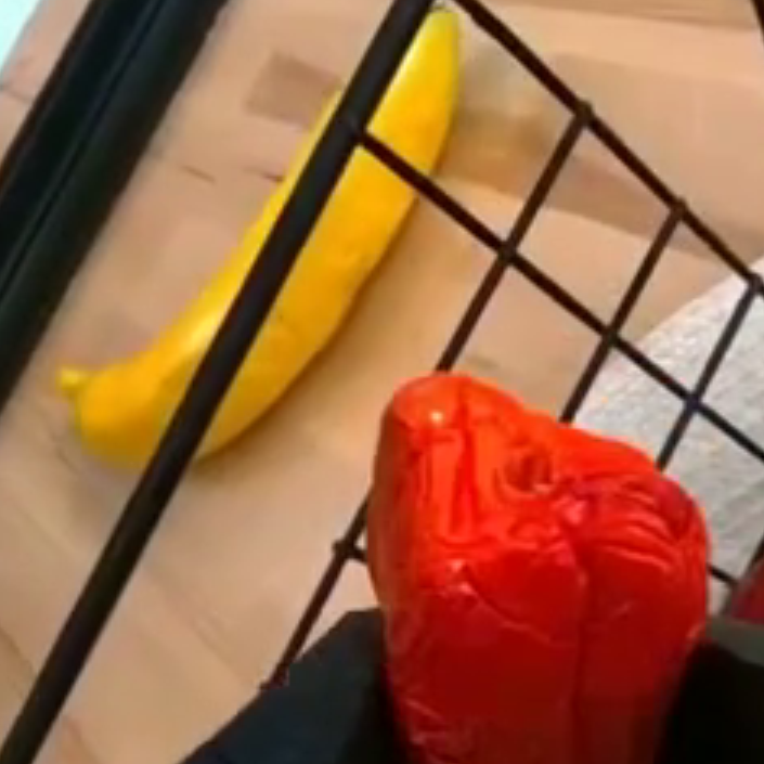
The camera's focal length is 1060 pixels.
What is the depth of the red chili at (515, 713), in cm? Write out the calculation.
Physical size ≈ 2.3 cm
Opposite edges: (393, 713), (663, 715)
Size in the image = √((663 - 393)² + (715 - 713)²) = 270 px
Depth = focal length · physical size / size in the image = 1060 · 2.3 / 270 = 9.0 cm
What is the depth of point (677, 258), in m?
0.256
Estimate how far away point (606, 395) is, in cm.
25.5
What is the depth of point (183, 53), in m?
0.431
